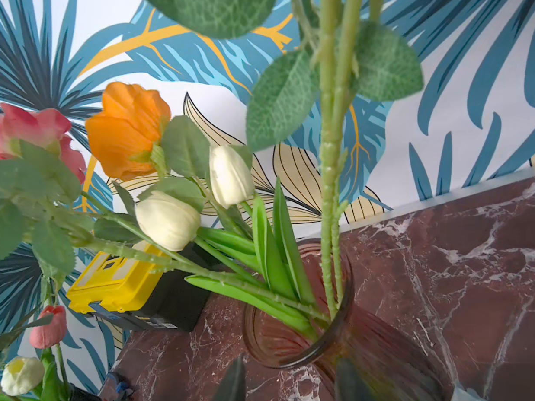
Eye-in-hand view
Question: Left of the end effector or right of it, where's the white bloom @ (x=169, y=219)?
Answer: Left, I think.

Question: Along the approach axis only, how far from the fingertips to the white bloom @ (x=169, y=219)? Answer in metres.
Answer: 0.121 m forward.

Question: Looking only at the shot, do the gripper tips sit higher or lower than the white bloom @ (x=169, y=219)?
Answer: The gripper tips are lower in the shot.

